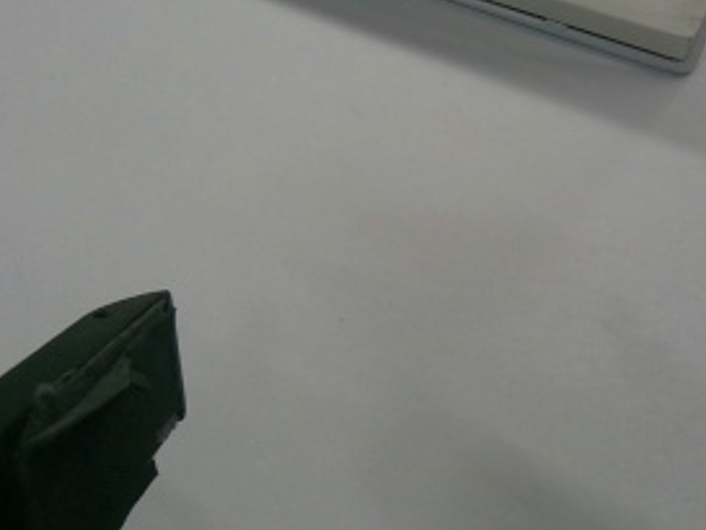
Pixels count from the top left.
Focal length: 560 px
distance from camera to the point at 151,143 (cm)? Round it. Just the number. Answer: 22
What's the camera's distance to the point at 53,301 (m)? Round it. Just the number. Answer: 0.18
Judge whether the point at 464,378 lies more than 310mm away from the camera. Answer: no
